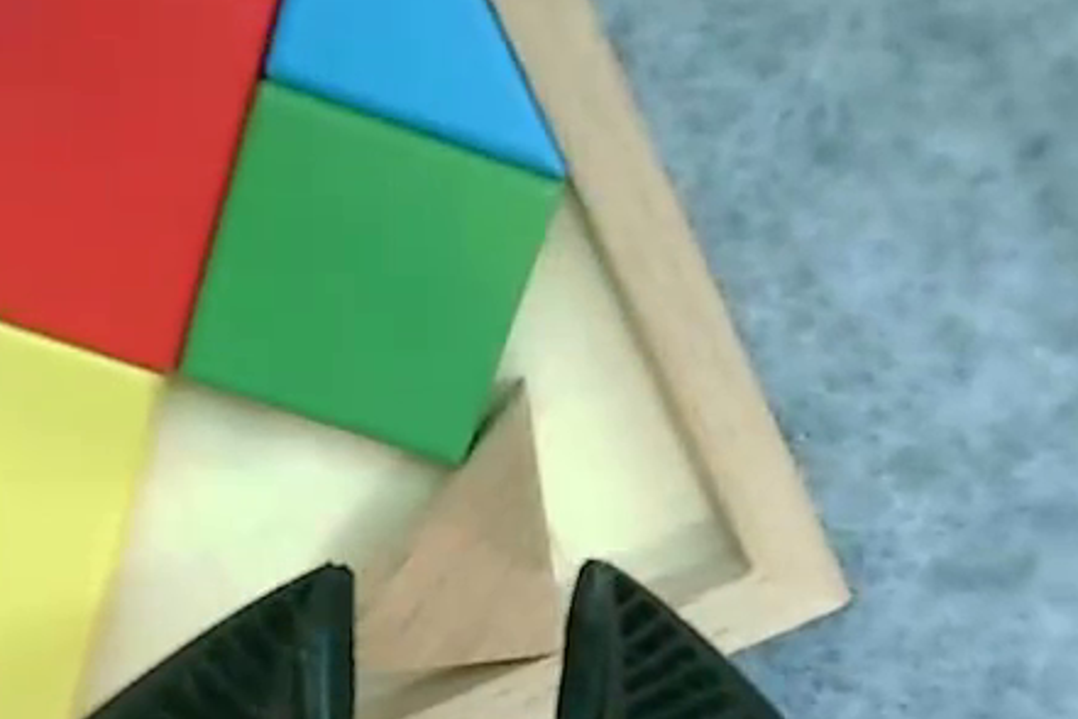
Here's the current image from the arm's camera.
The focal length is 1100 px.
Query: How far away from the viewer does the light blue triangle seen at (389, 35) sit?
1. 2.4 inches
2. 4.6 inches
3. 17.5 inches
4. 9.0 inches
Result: 2
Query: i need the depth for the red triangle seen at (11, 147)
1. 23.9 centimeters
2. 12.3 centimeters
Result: 2
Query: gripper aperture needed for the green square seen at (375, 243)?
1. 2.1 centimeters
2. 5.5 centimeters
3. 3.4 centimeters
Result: 3
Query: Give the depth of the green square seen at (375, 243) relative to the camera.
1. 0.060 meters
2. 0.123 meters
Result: 2
